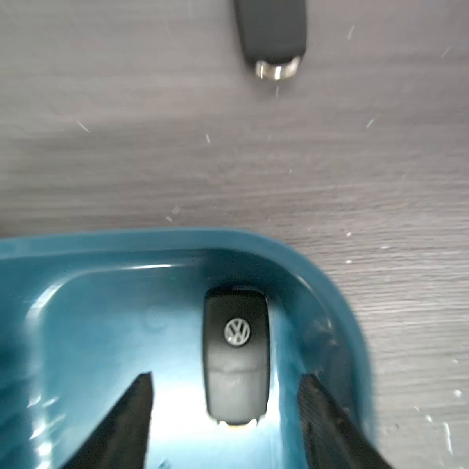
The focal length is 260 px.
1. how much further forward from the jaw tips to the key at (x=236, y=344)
About 2.5 centimeters.
